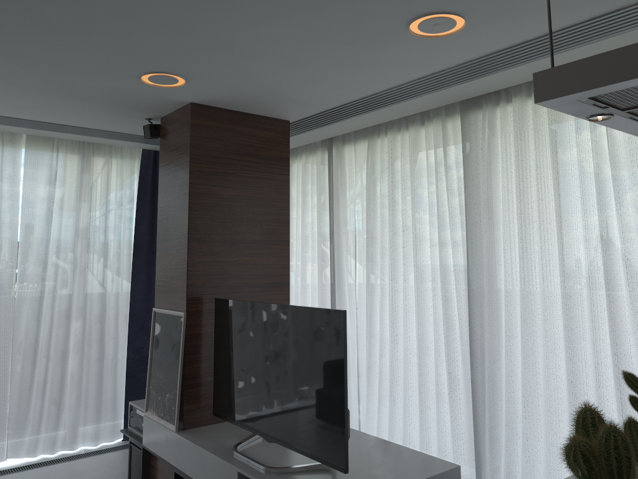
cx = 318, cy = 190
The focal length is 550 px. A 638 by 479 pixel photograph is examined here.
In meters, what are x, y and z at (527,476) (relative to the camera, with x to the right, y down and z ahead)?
(1.18, 1.62, 3.12)

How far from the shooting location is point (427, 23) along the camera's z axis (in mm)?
2425

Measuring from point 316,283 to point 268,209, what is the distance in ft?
4.07

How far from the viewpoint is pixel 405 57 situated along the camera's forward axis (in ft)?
9.34

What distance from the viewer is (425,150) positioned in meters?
4.01

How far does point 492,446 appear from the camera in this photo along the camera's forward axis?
331 centimetres

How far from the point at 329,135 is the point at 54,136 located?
228 centimetres

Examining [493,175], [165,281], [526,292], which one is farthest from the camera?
[165,281]

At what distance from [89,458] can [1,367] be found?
3.23ft

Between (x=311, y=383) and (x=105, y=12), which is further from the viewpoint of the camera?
(x=311, y=383)

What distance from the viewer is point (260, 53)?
278 cm

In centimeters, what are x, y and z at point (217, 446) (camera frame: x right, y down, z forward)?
(-56, 141, 304)

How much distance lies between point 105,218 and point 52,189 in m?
0.49

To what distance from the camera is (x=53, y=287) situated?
14.8 ft

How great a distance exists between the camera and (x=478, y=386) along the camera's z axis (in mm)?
3457

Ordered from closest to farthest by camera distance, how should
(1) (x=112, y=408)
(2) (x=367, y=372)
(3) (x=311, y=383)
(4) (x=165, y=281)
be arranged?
(3) (x=311, y=383) → (4) (x=165, y=281) → (2) (x=367, y=372) → (1) (x=112, y=408)

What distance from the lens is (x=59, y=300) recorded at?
457 centimetres

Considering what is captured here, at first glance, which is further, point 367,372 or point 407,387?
point 367,372

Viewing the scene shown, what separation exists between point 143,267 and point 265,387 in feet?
8.02

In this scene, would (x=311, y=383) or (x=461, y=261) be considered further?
(x=461, y=261)

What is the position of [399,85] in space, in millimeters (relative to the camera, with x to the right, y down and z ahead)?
(482, -627, 3285)

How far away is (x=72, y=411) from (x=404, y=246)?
9.91 ft

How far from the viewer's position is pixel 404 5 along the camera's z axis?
2266mm
